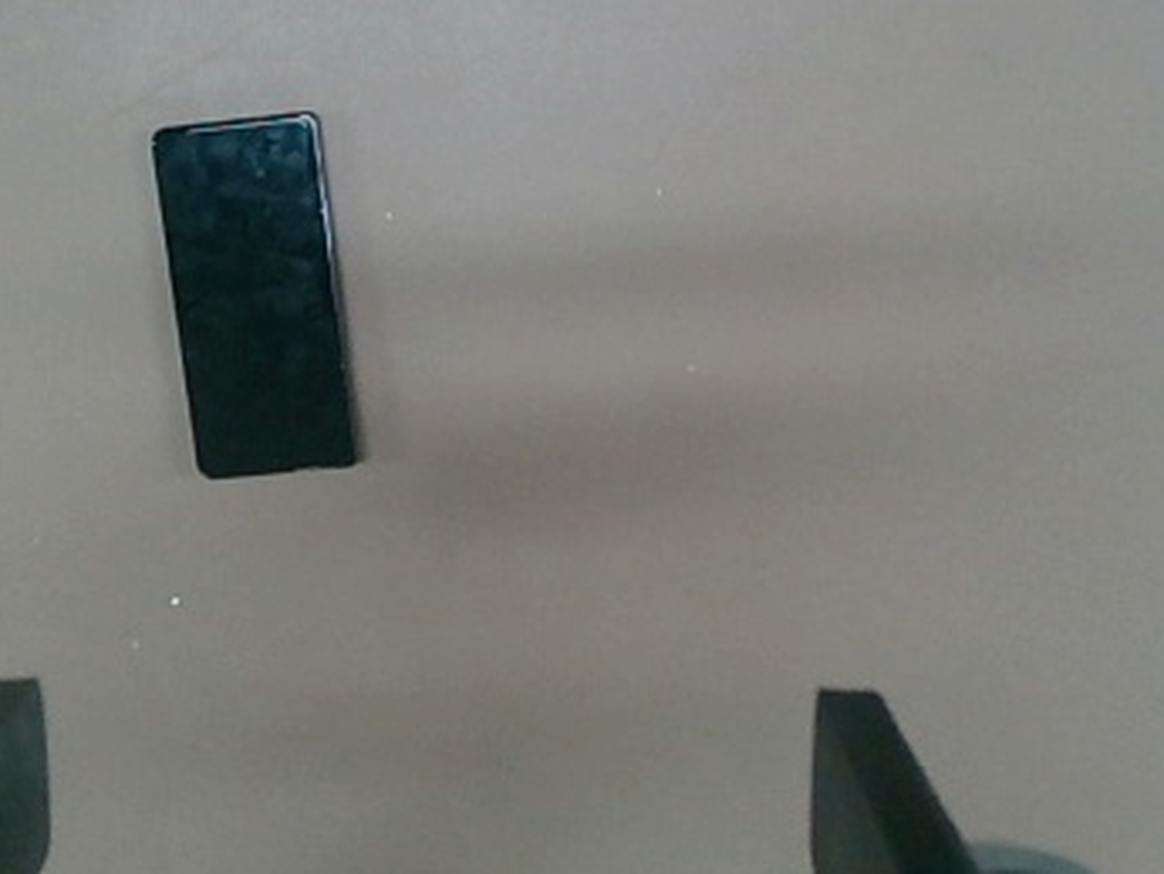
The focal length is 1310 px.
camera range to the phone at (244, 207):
56.4 cm
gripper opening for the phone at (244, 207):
7.3 cm
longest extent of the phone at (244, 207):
15.5 cm
